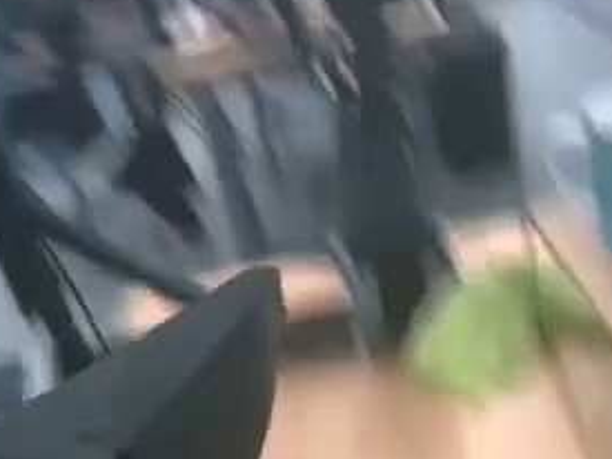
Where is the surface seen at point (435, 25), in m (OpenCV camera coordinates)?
(0.352, -0.553, 1.906)

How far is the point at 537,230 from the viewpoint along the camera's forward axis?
644 mm

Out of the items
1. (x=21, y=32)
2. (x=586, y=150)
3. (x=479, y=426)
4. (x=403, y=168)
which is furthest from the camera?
(x=21, y=32)

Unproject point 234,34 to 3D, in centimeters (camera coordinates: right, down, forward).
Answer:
(-18.4, -51.9, 193.0)

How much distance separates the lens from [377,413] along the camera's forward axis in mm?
699

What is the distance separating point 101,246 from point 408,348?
32.5cm

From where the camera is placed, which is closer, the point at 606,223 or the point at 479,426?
the point at 606,223

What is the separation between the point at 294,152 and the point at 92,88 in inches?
31.50

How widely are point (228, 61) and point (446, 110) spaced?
2.911 ft

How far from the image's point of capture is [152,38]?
1.979 meters

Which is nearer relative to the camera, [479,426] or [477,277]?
[479,426]

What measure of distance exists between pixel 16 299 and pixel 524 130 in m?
2.419

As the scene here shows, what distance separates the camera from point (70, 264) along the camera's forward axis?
0.753m

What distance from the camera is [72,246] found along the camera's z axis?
0.713 meters

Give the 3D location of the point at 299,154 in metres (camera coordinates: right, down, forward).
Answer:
(-0.016, -0.267, 2.579)

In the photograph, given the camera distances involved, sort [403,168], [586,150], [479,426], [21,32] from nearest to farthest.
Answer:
[586,150] < [479,426] < [403,168] < [21,32]

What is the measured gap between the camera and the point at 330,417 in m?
0.711

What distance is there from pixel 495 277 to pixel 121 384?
690 mm

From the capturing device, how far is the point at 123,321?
0.809 m

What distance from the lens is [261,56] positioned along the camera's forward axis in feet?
6.333

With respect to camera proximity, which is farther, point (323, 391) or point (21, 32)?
point (21, 32)

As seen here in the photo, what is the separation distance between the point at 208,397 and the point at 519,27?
412.2 cm

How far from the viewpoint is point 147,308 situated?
0.776m
